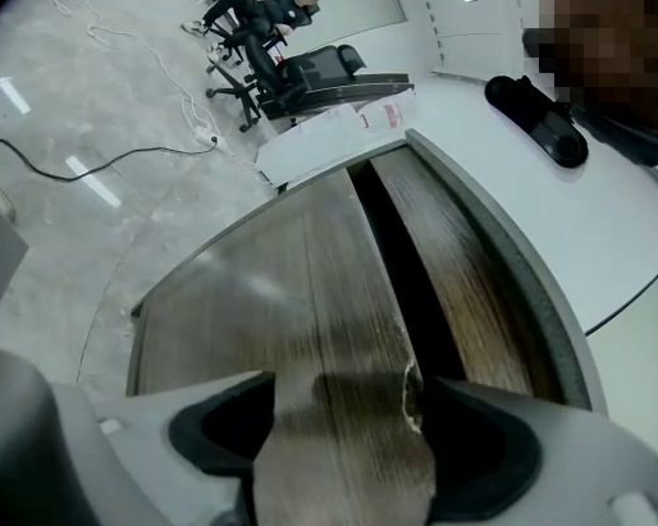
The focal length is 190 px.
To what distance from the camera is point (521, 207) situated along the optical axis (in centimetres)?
57.7

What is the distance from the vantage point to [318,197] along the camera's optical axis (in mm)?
166

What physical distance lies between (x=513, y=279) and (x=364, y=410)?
0.116 metres

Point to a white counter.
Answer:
[575,237]

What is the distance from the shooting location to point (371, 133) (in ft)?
4.245

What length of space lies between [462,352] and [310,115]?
2869 millimetres

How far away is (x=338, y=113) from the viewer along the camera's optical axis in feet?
3.935

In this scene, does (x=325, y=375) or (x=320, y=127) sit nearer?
(x=325, y=375)

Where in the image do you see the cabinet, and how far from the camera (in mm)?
(320, 326), 133 mm

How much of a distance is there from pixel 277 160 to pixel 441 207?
1582 mm

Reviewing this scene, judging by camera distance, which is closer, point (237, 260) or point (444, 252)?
point (444, 252)

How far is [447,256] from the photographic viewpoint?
115mm

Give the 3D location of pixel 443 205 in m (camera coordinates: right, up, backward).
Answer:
(0.090, 0.048, -0.137)

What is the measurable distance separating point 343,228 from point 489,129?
1.592 metres

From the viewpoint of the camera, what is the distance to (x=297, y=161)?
142.1 centimetres

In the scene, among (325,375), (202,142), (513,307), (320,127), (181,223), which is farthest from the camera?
(320,127)

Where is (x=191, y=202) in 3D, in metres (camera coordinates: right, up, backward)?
(-0.618, 0.277, -0.772)

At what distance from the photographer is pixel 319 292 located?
0.408ft

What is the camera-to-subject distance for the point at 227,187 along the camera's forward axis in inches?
41.27
